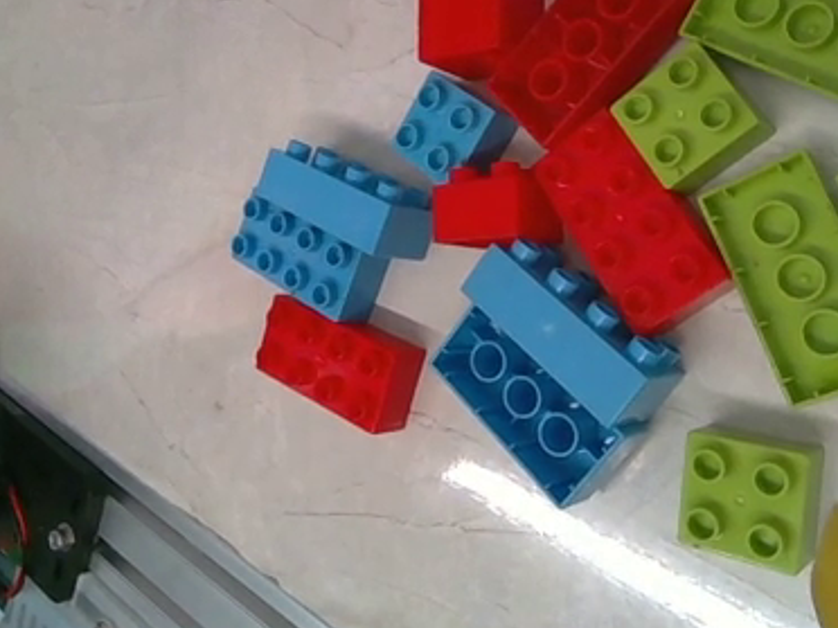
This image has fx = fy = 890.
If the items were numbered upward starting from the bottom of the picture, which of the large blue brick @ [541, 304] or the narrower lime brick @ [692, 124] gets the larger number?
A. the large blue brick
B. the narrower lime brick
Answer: B.
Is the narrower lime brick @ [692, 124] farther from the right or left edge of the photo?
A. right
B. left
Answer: B.
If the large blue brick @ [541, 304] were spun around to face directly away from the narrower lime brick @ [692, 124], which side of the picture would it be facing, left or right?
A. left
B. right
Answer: A.
